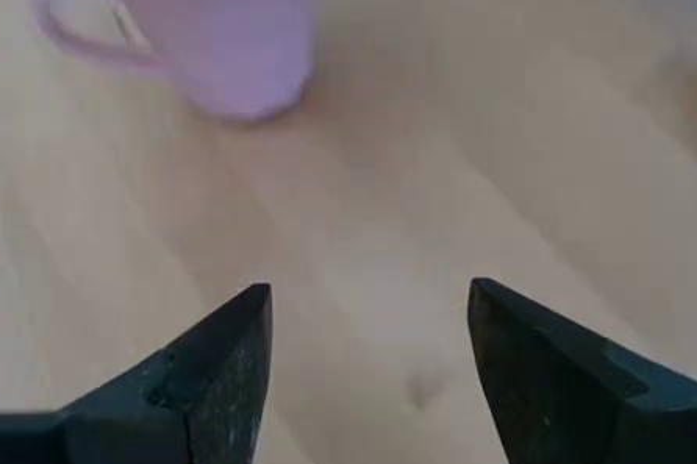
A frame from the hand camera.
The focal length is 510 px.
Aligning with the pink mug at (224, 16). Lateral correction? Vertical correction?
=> Shift it 47 millimetres to the left and 60 millimetres up.
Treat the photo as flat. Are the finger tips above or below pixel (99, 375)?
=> The finger tips appear above pixel (99, 375) in the photo.
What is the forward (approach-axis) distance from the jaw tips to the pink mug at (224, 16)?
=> Looks like 105 millimetres.
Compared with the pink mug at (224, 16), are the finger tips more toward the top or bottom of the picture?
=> The finger tips are nearer the bottom of the picture than the pink mug at (224, 16).
